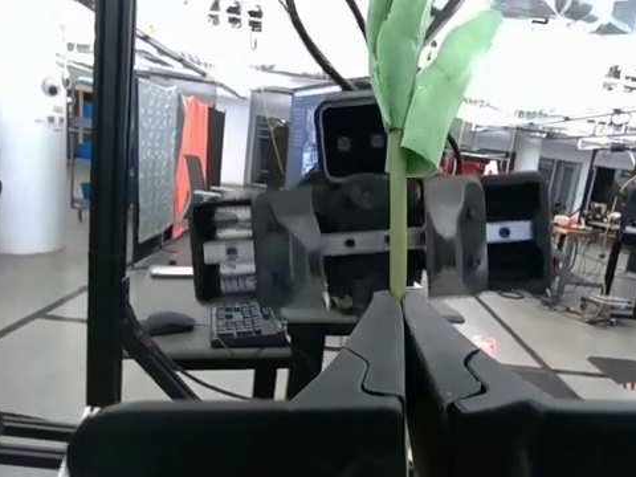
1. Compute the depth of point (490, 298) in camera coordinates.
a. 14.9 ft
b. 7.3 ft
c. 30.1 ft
a
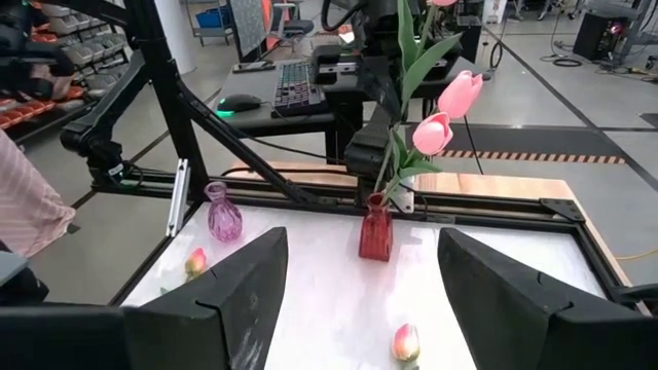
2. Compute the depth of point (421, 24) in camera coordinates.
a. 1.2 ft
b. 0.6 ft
a
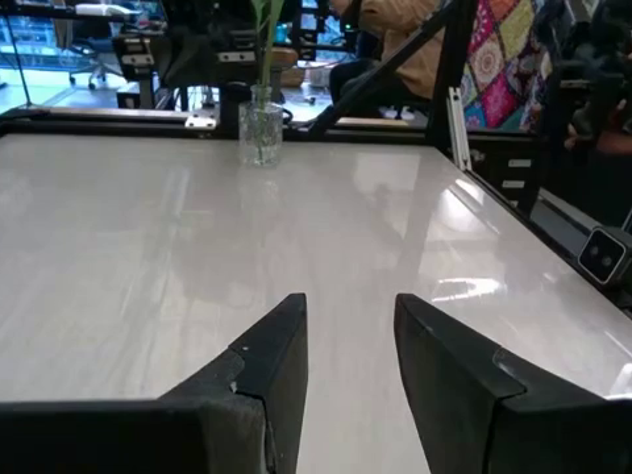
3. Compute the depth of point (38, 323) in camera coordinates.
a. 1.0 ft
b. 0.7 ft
a
